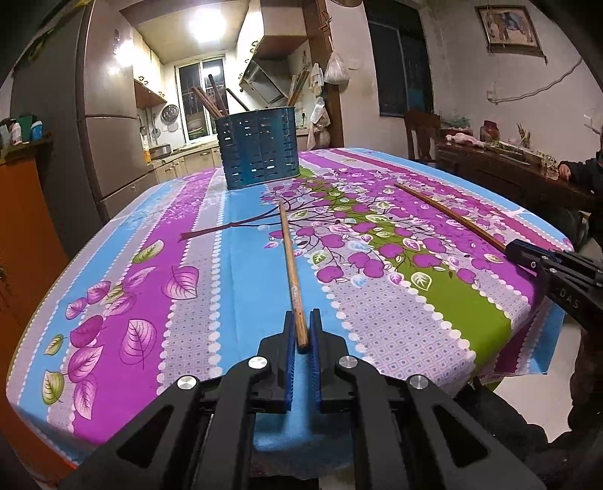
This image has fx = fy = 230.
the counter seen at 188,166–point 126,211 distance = 108.4 inches.
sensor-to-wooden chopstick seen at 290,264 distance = 7.1 inches.
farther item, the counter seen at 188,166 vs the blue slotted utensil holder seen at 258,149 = The counter.
